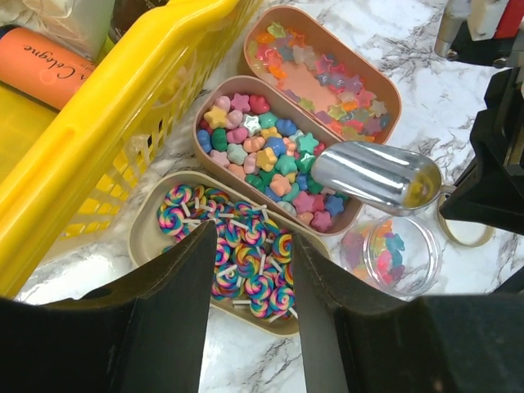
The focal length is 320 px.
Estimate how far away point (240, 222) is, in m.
0.31
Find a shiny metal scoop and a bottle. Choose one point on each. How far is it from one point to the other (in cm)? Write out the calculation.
Shiny metal scoop: pixel (397, 180), depth ≈ 26.8 cm
Bottle: pixel (38, 67), depth ≈ 25.4 cm
Offset in the image plane ≈ 30.5 cm
Depth offset = 26.8 − 25.4 = 1.4 cm
Straight-line distance = √(offset in the image plane² + depth offset²) = √(30.5² + 1.4²) = 30.5 cm
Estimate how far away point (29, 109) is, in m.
0.30
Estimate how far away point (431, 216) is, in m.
0.41
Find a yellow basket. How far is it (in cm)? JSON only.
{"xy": [74, 164], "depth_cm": 8.4}
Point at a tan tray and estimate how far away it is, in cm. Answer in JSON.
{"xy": [146, 243], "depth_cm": 30.9}
